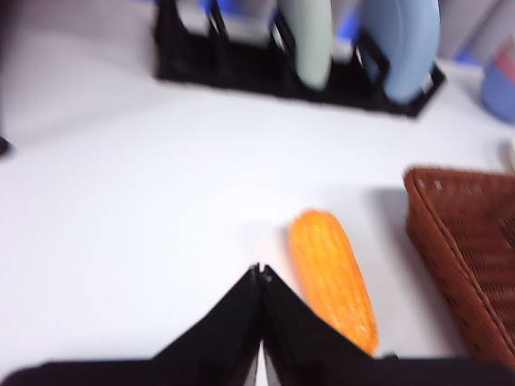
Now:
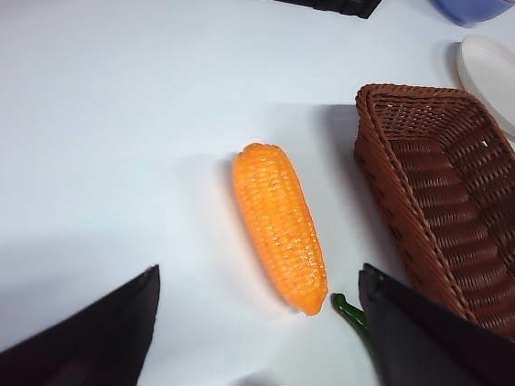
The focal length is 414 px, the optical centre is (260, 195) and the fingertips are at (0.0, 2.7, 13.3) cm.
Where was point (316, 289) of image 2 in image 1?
[367, 339]
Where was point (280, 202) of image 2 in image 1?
[331, 258]
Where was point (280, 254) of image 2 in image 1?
[331, 303]
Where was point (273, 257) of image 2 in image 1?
[325, 306]
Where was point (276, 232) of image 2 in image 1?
[328, 283]
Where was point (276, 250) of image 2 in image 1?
[328, 299]
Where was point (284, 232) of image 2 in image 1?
[335, 284]
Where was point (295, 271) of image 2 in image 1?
[345, 319]
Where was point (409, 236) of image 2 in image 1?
[464, 303]
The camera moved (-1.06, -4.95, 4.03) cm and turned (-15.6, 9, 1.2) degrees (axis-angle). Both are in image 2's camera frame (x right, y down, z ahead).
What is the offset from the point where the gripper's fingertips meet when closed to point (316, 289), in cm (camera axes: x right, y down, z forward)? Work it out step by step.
Match in image 1: (367, 339)
Lens distortion: small
Corrected for the turn = (367, 339) rotated by (15.6, -9, -1.2) degrees = (297, 217)
Disparity in y = 217 − 289 = -72 px
Pixels from centre = 217 − 195 = 22 px
Depth = (focal length × move down − pixels from centre × move ahead) / disparity = (414 × (-4.95) − 22 × 4.03) / (-72) = (-2049.3 − 88.66) / (-72) = -2137.96 / (-72) = 29.7 cm
Right of the camera = (x − centre x) × depth / focal length = (316 − 260) × 29.7 / 414 = 4.0 cm
Down from the camera = (y − centre y) × depth / focal length = (289 − 195) × 29.7 / 414 = 6.7 cm
From the fingertips = (right, down, depth) − fingertips = (4.0, 6.7, 29.7) − (0.0, 2.7, 13.3) = (4.0, 4.0, 16.4) cm
Would closing now pinch that exact spot? no
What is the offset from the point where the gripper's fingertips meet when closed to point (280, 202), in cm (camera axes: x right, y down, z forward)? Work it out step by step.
Match in image 1: (331, 258)
Lens distortion: small
Corrected for the turn = (331, 258) rotated by (15.6, -9, -1.2) degrees = (265, 143)
Disparity in y = 143 − 202 = -59 px
Pixels from centre = 143 − 195 = -52 px
Depth = (focal length × move down − pixels from centre × move ahead) / disparity = (414 × (-4.95) − (-52) × 4.03) / (-59) = (-2049.3 − (-209.56)) / (-59) = -1839.74 / (-59) = 31.2 cm
Right of the camera = (x − centre x) × depth / focal length = (280 − 260) × 31.2 / 414 = 1.5 cm
Down from the camera = (y − centre y) × depth / focal length = (202 − 195) × 31.2 / 414 = 0.5 cm
From the fingertips = (right, down, depth) − fingertips = (1.5, 0.5, 31.2) − (0.0, 2.7, 13.3) = (1.5, -2.2, 17.9) cm
Would closing now pinch that exact spot? no
